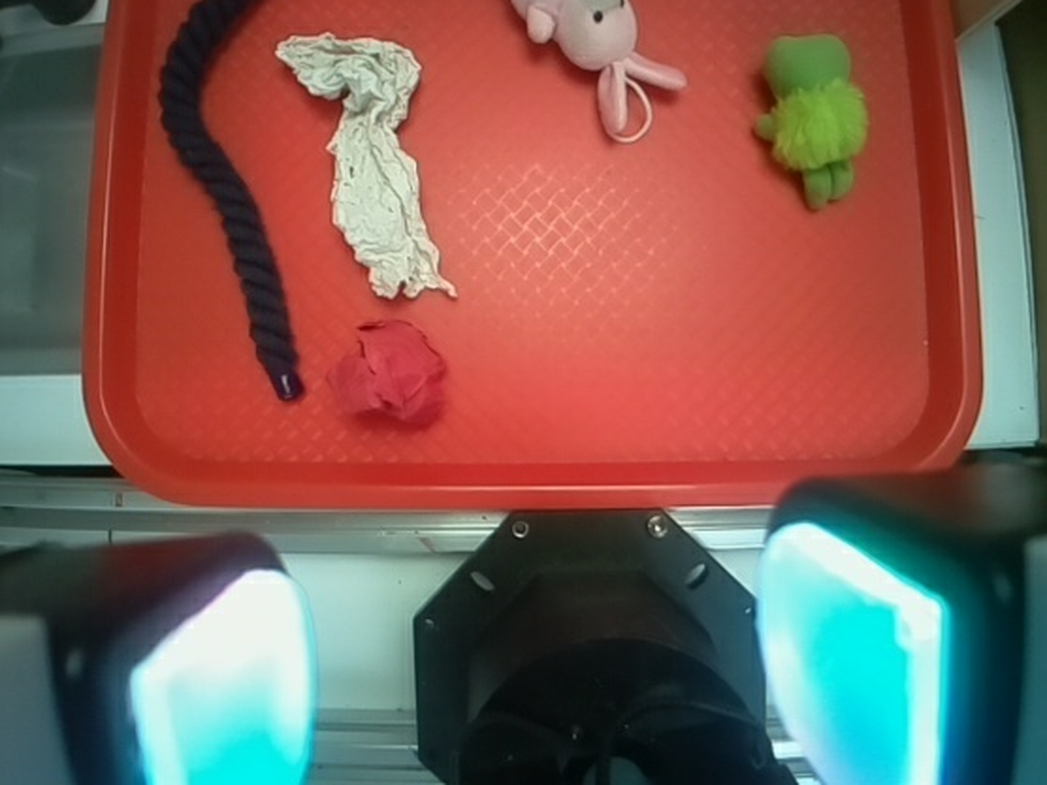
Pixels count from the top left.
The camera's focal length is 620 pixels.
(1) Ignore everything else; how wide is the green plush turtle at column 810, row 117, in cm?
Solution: About 4.7 centimeters.
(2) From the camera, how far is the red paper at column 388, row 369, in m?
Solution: About 0.237 meters.
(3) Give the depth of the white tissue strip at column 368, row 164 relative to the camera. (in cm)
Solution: About 26.8 centimeters.
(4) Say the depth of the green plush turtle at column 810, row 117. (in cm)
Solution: About 25.9 centimeters.
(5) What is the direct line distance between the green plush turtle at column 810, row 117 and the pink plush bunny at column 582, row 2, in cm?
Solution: About 10.8 centimeters.
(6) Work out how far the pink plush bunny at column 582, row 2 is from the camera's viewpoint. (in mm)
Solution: About 256 millimeters.
